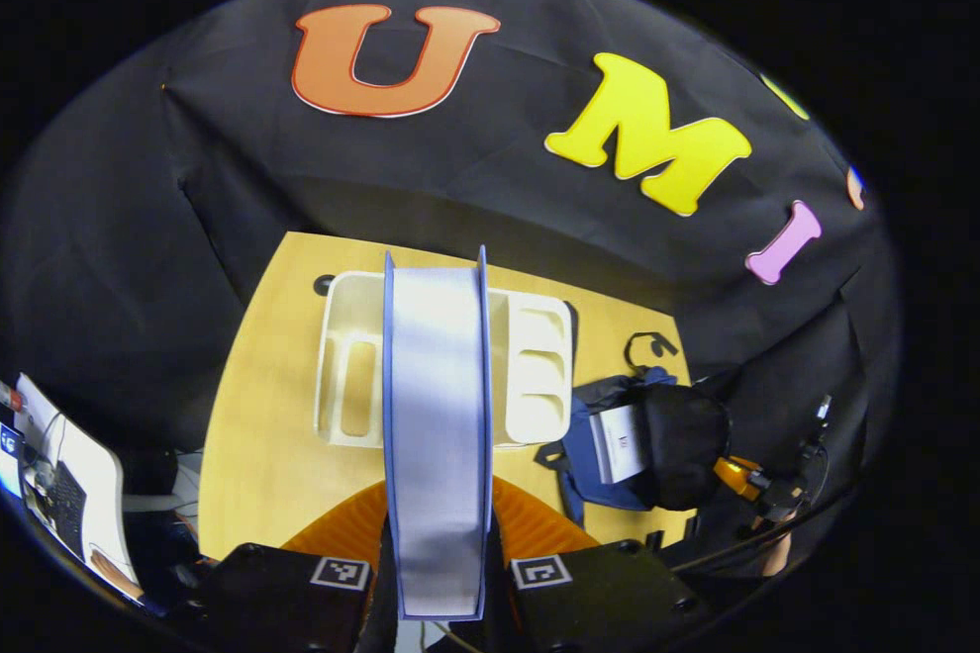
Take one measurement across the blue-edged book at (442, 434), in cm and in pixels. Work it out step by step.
Actual span: about 3.7 cm
Opposite edges: (383, 436), (492, 434)
Span in pixels = sqrt((492 - 383)^2 + (436 - 434)^2) = 109 px
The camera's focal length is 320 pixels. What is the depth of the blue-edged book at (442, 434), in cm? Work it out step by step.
Depth = focal length * actual span / span in pixels = 320 * 3.7 / 109 = 10.9 cm
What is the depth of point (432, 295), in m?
0.12
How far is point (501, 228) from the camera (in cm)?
58.9
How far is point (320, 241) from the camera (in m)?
0.63
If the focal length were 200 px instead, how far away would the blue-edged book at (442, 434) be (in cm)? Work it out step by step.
Depth = focal length * actual span / span in pixels = 200 * 3.7 / 109 = 6.8 cm
